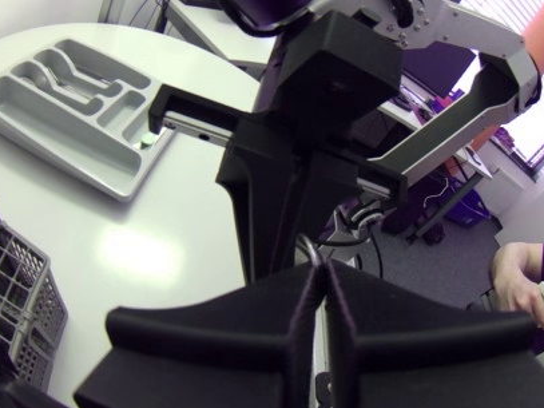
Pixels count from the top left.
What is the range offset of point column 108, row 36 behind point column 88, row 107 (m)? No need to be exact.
0.21
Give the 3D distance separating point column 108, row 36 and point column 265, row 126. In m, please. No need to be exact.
0.79
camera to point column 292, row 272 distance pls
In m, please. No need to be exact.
0.10
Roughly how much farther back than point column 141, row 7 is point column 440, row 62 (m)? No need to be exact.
0.45
